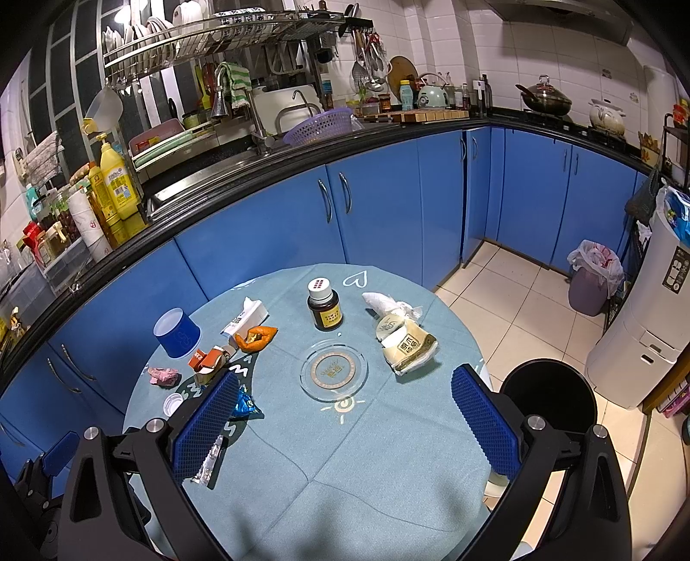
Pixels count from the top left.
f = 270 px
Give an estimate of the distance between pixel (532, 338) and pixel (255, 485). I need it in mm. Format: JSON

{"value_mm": 1159}

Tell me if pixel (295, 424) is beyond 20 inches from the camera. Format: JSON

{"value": false}

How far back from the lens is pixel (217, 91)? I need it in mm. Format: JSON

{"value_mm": 527}

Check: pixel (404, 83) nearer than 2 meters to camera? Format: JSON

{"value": true}

